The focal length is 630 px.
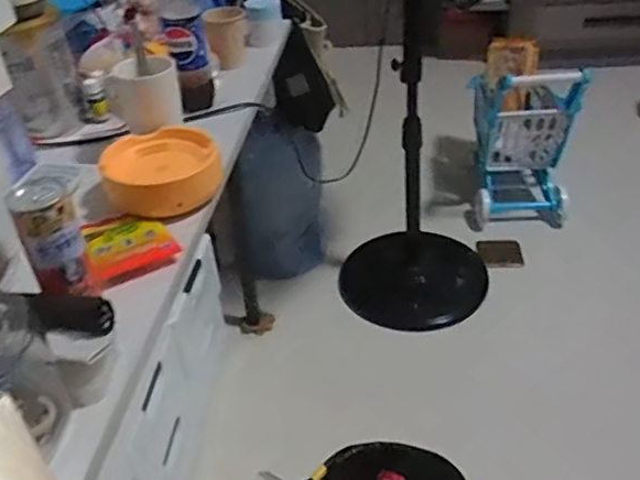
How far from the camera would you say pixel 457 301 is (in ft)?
5.406

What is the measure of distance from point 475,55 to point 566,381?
1.188 metres

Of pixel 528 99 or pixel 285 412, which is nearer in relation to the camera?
pixel 285 412

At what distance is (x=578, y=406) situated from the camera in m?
1.707

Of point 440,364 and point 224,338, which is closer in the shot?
point 224,338

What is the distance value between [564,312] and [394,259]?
492mm

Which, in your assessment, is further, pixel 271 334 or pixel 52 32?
pixel 271 334

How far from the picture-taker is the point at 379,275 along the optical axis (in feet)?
5.385

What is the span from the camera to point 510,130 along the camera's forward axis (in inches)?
66.92

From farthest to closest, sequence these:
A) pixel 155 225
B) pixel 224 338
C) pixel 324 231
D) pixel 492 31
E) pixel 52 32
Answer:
pixel 492 31, pixel 324 231, pixel 224 338, pixel 52 32, pixel 155 225

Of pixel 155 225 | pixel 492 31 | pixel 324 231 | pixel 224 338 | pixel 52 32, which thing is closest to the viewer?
pixel 155 225

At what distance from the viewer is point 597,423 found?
1.692 metres

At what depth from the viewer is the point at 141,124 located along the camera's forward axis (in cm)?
79.9

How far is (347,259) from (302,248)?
123mm

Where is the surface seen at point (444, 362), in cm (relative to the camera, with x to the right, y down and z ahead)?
(31.8, 31.4, 162.8)

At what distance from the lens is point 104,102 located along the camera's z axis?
0.892m

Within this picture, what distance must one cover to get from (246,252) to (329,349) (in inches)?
12.50

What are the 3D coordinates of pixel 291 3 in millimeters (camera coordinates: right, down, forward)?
(-72, -589, 1573)

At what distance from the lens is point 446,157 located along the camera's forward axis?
204.3cm

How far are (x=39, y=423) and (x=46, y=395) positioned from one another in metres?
0.024

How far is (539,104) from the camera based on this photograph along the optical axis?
171.1cm

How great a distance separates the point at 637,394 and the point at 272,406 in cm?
94.6

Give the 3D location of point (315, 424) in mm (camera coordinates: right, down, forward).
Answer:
(-11, 432, 1480)
